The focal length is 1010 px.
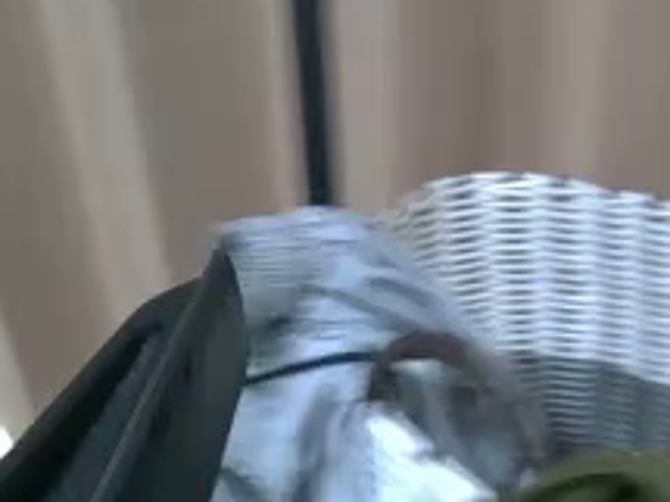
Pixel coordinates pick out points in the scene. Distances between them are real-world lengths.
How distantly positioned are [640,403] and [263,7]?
424 millimetres

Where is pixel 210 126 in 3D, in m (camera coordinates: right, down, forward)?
(-0.097, -0.101, 0.898)

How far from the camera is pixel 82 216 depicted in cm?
96.2

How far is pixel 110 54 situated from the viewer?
2.879ft

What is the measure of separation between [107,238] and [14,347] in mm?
151

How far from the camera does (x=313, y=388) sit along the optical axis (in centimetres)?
45.6

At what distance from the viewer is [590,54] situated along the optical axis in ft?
2.779

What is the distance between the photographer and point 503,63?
84.8cm

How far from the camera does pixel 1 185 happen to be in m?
0.935

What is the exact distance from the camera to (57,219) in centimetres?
95.8

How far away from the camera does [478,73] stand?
2.799 ft

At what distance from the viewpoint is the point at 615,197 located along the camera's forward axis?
0.641 meters

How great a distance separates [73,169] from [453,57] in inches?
13.36

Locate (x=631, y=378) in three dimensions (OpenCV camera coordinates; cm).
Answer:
(20.6, 8.8, 68.1)

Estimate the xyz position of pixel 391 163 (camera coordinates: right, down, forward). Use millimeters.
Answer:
(53, -75, 907)
